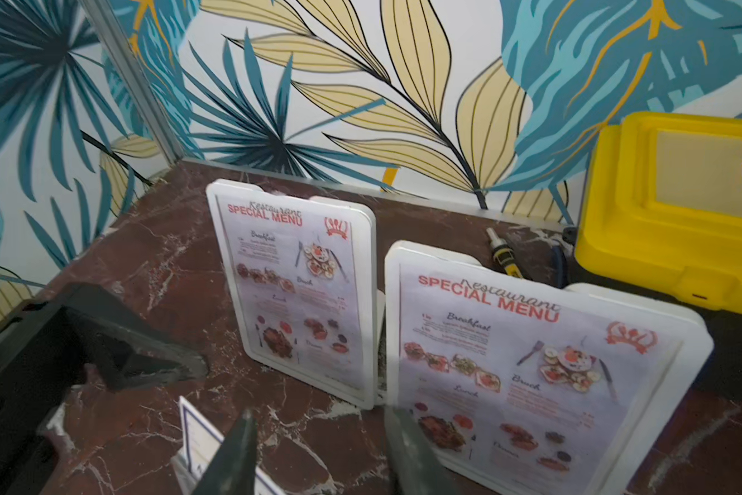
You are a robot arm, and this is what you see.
The sideways correction needed to align the end effector with the yellow toolbox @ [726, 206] is 0.29m right.
The separation between the fingertips and the SPECIAL MENU sheet @ [294, 243] measures 0.25m.
Looking down the gripper's axis, the fingertips are behind the yellow toolbox by 0.18m.
